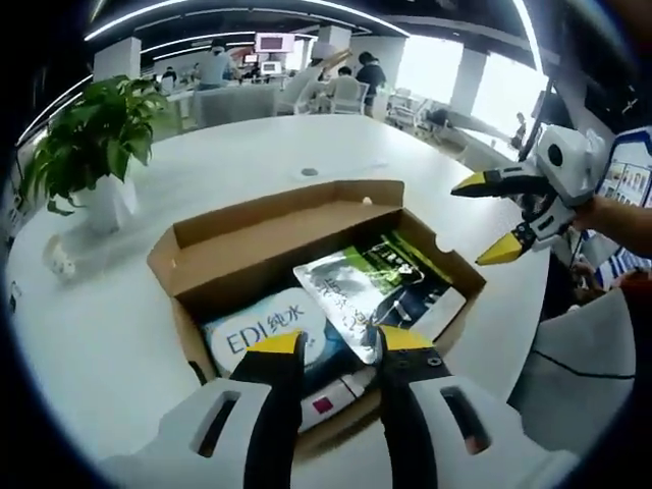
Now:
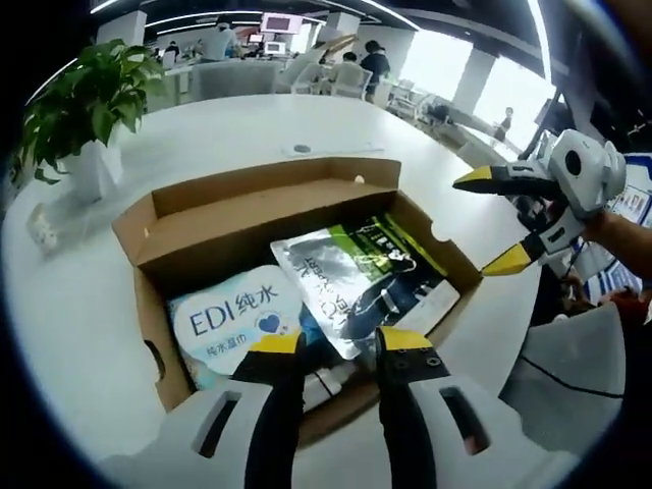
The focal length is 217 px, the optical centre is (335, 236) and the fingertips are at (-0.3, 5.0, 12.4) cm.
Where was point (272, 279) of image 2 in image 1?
[298, 300]
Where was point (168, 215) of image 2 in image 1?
[190, 245]
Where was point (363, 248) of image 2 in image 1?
[375, 265]
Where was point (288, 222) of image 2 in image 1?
[307, 248]
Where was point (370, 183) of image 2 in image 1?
[377, 204]
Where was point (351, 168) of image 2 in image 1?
[359, 190]
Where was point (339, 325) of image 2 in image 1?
[359, 335]
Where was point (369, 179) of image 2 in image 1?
[376, 200]
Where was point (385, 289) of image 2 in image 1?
[397, 301]
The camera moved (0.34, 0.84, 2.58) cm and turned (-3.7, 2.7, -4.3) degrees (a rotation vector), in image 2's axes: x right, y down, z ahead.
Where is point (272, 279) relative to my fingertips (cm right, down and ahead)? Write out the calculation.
In image 1: (298, 300)
Lens distortion: small
Without the rotation = (298, 300) rotated by (3.7, -2.7, 4.3) degrees = (284, 282)
Shift in x = 284 − 272 = 12 px
Pixels from centre = 284 − 335 = -51 px
Depth = (focal length × move right − pixels from centre × move ahead) / shift = (217 × 0.34 − (-51) × 2.58) / 12 = (73.78 − (-131.58)) / 12 = 205.36 / 12 = 17.1 cm
Right of the camera ≈ -5.2 cm
Down from the camera ≈ 3.5 cm
Offset = (right, down, depth) − fingertips = (-5.2, 3.5, 17.1) − (-0.3, 5.0, 12.4) = (-4.9, -1.5, 4.7) cm
Would the fingertips close on that exact spot? no
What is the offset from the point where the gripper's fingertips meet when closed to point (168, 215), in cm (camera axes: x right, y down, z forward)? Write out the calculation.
In image 1: (190, 245)
Lens distortion: too large to triangulate
Estimated depth ≈ 23.0 cm
Right of the camera ≈ -22.7 cm
Down from the camera ≈ -2.9 cm
Offset = (right, down, depth) − fingertips = (-22.7, -2.9, 23.0) − (-0.3, 5.0, 12.4) = (-22.4, -7.9, 10.6) cm
Would the fingertips close on that exact spot? no
